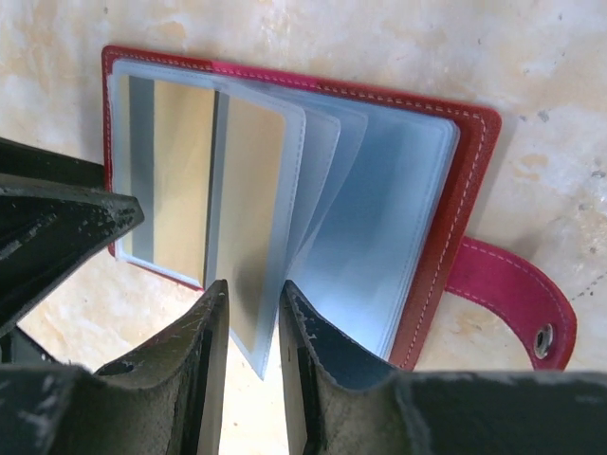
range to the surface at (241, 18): 6 inches.
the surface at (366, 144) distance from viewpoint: 5 inches.
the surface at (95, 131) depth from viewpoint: 8 inches.
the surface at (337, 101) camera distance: 5 inches.
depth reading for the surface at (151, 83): 6 inches.
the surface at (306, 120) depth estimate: 5 inches.
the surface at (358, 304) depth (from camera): 6 inches.
